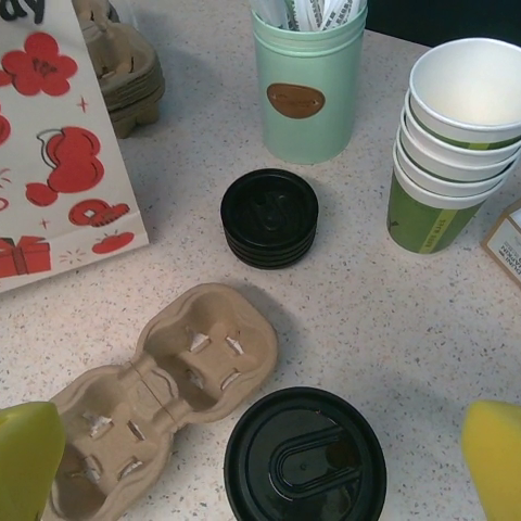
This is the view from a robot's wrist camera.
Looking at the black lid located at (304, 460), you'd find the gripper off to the left in this shot.
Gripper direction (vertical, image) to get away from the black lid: up.
